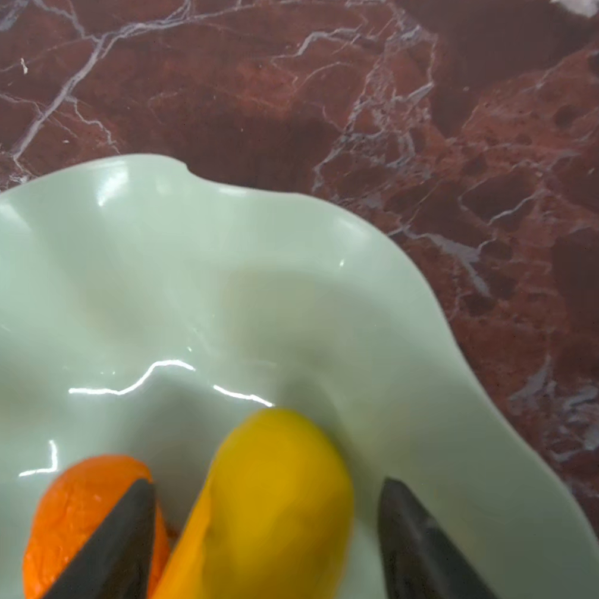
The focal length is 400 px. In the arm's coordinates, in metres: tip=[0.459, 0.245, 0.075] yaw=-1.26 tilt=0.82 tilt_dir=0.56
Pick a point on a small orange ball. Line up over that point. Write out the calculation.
Small orange ball: pixel (76, 504)
Going straight down, the gripper lands at: (298, 466)
Offset right in the image ≈ -0.057 m
Offset up in the image ≈ -0.006 m
Image right, in the arm's axes = (cos(yaw), sin(yaw)) = (cos(-1.26), sin(-1.26)) = (0.306, -0.952)
Image up, in the arm's axes = (-sin(yaw), cos(yaw)) = (0.952, 0.306)
Move = offset right * image right + offset up * image up = -0.057 * (0.306, -0.952) + (-0.006) * (0.952, 0.306) = (-0.023, 0.052) m
New position = tip + move = (0.459, 0.245) + (-0.023, 0.052) = (0.436, 0.297) m
Length of the move = sqrt((-0.023)^2 + 0.052^2) = 0.057 m
Lined up before moving (within 0.02 m)? 0.057 >= 0.02, so no
